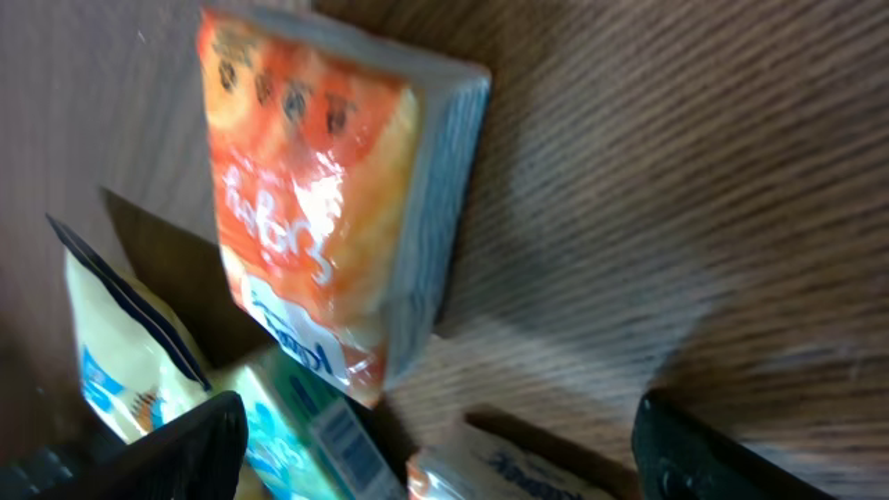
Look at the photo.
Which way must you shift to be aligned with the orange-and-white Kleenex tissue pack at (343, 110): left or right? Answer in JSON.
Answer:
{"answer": "left"}
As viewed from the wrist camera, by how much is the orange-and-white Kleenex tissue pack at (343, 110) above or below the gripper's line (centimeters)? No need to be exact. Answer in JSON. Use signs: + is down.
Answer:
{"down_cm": -6}
